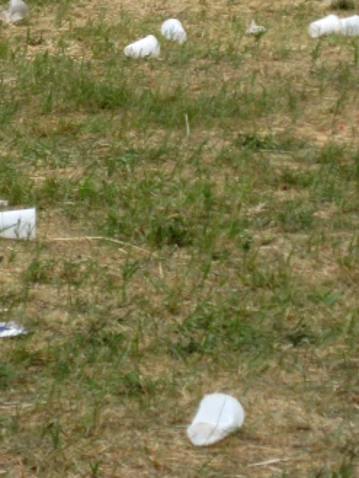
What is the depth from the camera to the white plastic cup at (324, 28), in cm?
1231.8
